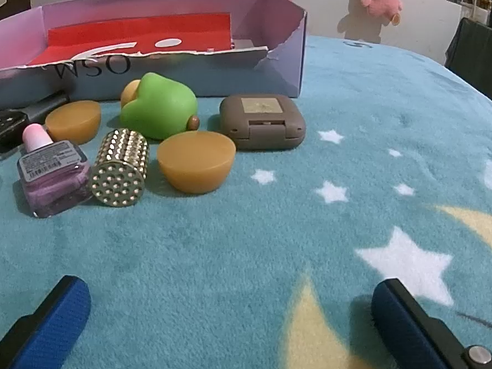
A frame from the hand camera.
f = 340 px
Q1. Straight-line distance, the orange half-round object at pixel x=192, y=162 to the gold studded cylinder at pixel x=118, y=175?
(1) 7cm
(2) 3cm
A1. 2

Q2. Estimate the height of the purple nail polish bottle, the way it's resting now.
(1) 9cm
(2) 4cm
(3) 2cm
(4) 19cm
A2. 3

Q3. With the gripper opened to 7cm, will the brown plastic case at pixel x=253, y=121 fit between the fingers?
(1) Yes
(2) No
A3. 1

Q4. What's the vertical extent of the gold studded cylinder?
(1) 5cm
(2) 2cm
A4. 2

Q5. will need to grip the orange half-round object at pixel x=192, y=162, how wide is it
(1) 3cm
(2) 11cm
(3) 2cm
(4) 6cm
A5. 1

